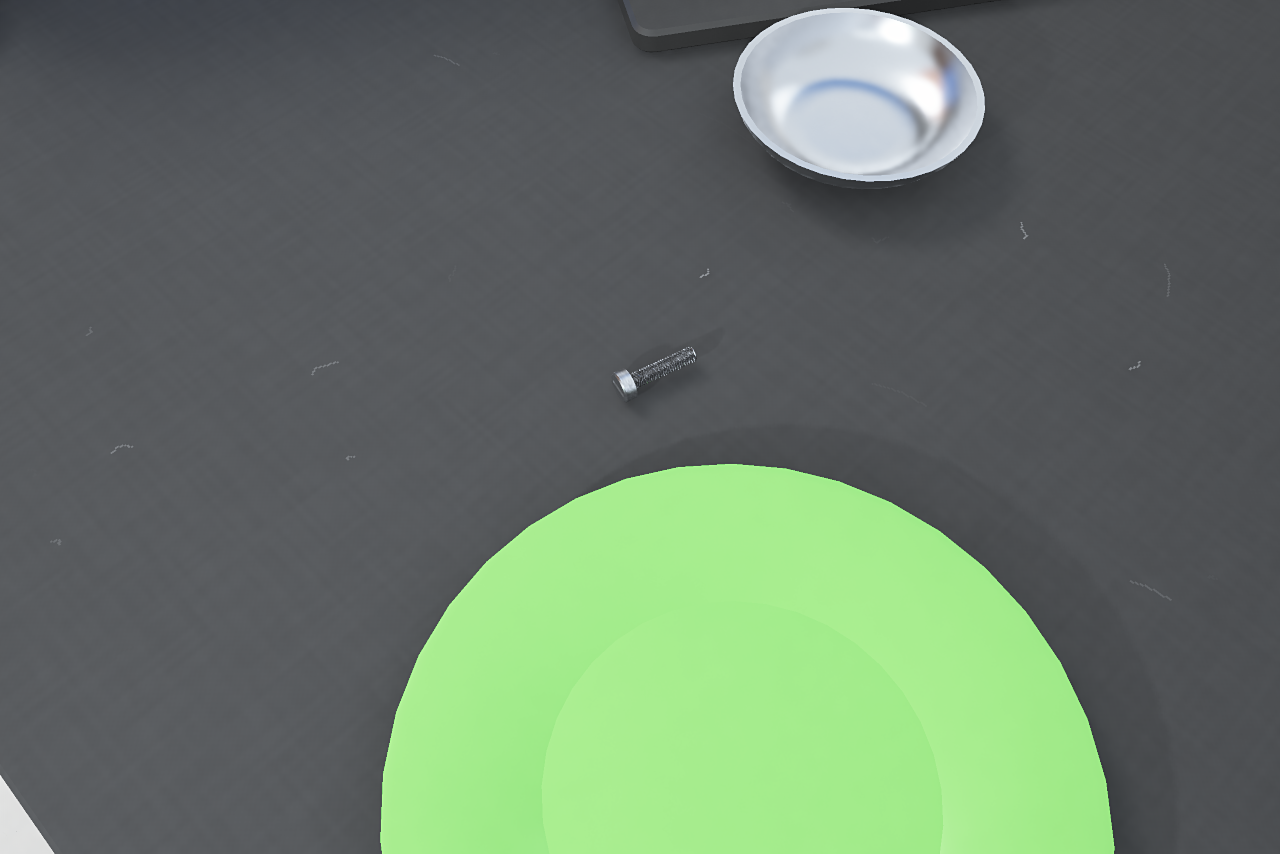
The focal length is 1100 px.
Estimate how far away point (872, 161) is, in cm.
44.9
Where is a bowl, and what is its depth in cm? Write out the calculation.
Pixel: (858, 97)
Edges: (735, 98), (983, 98)
Span in the image = 983 - 735 = 248 px
Real span ~ 9.9 cm
Depth = focal length * real span / span in the image = 1100 * 9.9 / 248 = 43.9 cm
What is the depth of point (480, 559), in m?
0.358
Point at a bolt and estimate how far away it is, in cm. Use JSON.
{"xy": [649, 373], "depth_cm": 38.8}
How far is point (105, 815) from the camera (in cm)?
31.4
